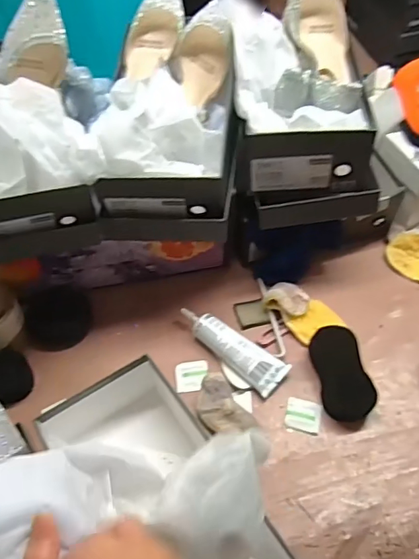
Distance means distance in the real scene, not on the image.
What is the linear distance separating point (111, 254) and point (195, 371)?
211 millimetres

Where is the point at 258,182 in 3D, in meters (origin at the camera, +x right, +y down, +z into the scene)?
(0.064, -0.127, 0.651)

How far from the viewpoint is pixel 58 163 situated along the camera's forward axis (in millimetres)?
548

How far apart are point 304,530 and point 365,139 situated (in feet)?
1.55

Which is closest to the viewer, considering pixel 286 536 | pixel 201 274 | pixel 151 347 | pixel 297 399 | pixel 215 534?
pixel 215 534

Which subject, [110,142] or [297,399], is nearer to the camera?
[110,142]

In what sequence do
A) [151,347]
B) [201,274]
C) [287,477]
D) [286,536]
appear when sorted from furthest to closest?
1. [201,274]
2. [151,347]
3. [287,477]
4. [286,536]

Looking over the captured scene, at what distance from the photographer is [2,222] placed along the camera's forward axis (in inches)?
22.34

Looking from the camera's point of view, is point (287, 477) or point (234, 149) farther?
point (234, 149)

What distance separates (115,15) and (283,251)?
1.441ft

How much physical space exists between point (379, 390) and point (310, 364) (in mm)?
95

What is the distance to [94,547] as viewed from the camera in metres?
0.27

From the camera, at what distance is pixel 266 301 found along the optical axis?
27.74 inches

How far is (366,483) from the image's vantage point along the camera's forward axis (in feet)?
1.84

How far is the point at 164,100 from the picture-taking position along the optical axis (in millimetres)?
548

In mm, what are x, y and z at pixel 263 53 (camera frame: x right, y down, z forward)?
(68, -287, 643)

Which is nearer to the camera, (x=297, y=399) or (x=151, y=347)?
(x=297, y=399)

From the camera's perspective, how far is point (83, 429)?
58.4 cm

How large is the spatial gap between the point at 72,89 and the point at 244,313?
420 mm

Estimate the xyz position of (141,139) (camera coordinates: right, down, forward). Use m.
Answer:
(-0.075, -0.151, 0.533)

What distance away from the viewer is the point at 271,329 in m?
0.70

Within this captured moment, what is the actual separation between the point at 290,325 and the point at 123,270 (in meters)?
0.27

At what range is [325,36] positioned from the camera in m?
0.73
